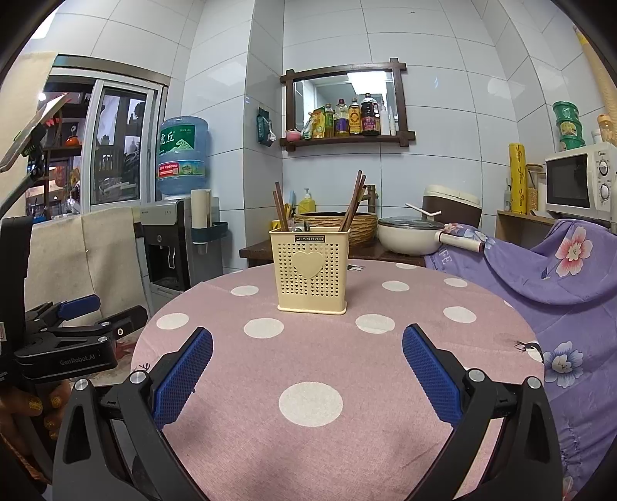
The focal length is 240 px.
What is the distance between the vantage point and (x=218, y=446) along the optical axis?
0.516 feet

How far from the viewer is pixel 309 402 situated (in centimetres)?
22.4

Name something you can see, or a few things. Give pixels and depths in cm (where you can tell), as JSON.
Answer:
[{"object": "purple flowered cloth", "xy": [558, 270]}, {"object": "white pot", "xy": [408, 235], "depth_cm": 79.8}]

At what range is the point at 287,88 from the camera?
1199mm

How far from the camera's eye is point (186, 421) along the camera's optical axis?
0.180 meters

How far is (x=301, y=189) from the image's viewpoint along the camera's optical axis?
4.489 ft

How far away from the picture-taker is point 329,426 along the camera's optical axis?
190 millimetres

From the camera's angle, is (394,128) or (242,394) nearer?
(242,394)

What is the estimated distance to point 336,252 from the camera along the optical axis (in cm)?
40.2

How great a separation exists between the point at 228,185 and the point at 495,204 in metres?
1.430

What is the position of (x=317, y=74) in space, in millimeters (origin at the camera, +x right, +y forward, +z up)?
(57, 1105, 1118)

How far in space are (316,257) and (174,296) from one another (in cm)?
87.2

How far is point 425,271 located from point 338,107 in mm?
1010

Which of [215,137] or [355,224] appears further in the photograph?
[215,137]

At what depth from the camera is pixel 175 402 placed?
0.069 m

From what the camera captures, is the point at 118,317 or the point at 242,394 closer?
the point at 118,317

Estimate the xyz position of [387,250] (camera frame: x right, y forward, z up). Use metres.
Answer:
(0.330, 0.951, 0.037)

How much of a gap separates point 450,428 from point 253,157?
4.016ft
